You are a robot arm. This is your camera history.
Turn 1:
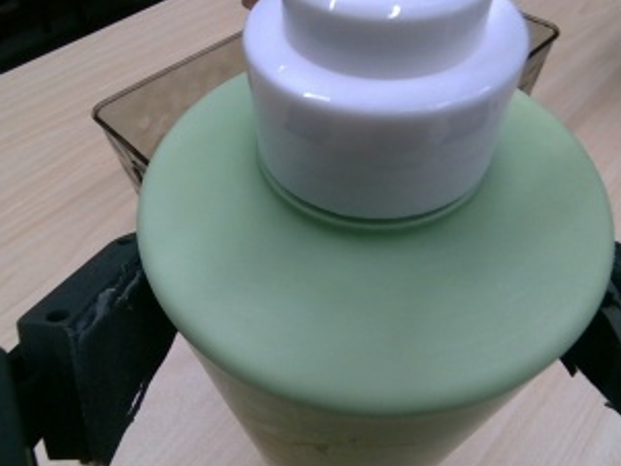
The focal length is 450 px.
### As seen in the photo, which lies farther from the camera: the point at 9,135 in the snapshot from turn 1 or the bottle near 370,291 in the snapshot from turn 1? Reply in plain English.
Depth comparison of the point at 9,135 in the snapshot from turn 1 and the bottle near 370,291 in the snapshot from turn 1: the farther is the point at 9,135 in the snapshot from turn 1.

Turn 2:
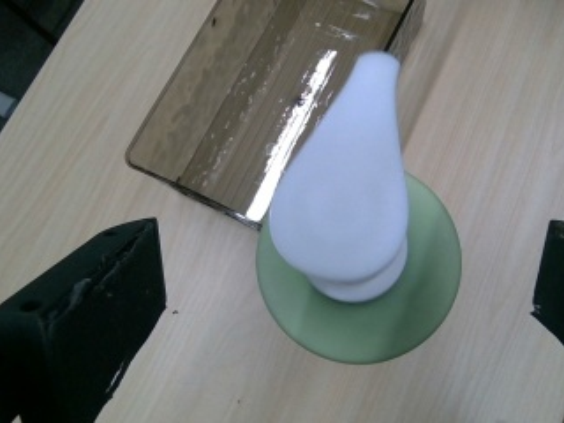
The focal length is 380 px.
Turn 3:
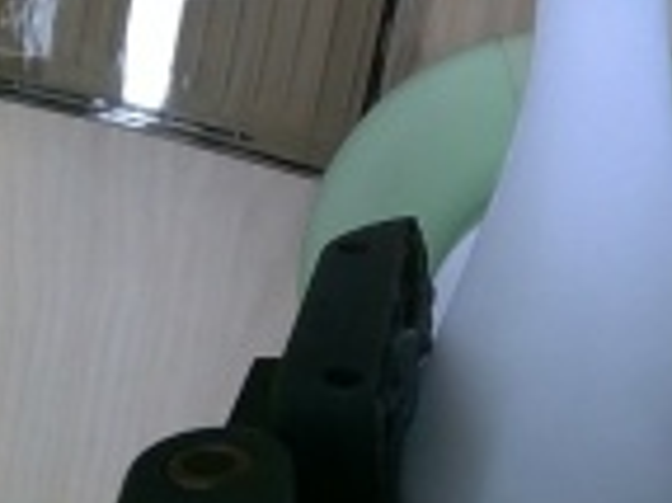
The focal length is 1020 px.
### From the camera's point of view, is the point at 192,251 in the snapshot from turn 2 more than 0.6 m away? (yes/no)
no

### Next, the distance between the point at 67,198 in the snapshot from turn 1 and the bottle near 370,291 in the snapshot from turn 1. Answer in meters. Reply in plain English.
Between the point at 67,198 in the snapshot from turn 1 and the bottle near 370,291 in the snapshot from turn 1, the distance is 0.322 m.

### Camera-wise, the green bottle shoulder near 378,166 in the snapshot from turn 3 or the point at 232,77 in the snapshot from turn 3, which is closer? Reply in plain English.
Out of the green bottle shoulder near 378,166 in the snapshot from turn 3 and the point at 232,77 in the snapshot from turn 3, closest to the camera is the green bottle shoulder near 378,166 in the snapshot from turn 3.

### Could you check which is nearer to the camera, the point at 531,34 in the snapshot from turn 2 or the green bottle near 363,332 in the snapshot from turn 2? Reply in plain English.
When the point at 531,34 in the snapshot from turn 2 and the green bottle near 363,332 in the snapshot from turn 2 are compared by distance to the camera, the closer is the green bottle near 363,332 in the snapshot from turn 2.

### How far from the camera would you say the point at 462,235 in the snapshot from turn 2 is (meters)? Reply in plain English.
From the lens, the point at 462,235 in the snapshot from turn 2 is about 0.308 m away.

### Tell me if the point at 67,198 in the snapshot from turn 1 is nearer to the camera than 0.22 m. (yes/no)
no

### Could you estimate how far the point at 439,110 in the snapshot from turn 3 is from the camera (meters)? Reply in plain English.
The point at 439,110 in the snapshot from turn 3 is at a depth of 0.158 m.

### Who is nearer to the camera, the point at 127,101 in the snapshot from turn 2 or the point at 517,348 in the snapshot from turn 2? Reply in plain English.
For the point at 127,101 in the snapshot from turn 2 versus the point at 517,348 in the snapshot from turn 2, closer to the camera is the point at 517,348 in the snapshot from turn 2.

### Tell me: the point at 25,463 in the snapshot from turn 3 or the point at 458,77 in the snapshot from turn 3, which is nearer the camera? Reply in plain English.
Between the point at 25,463 in the snapshot from turn 3 and the point at 458,77 in the snapshot from turn 3, the one closer to the camera is the point at 458,77 in the snapshot from turn 3.

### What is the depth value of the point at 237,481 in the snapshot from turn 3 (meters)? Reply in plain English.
From the lens, the point at 237,481 in the snapshot from turn 3 is about 0.071 m away.

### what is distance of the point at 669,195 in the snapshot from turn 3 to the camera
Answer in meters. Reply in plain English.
Along the camera's viewing axis, the point at 669,195 in the snapshot from turn 3 is 0.094 m out.

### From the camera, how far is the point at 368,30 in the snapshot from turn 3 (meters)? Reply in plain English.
The camera sees the point at 368,30 in the snapshot from turn 3 at a depth of 0.328 m.

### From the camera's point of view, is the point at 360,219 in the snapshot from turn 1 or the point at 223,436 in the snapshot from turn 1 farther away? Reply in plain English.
Of the point at 223,436 in the snapshot from turn 1 and the point at 360,219 in the snapshot from turn 1, the more remote from the camera is the point at 223,436 in the snapshot from turn 1.

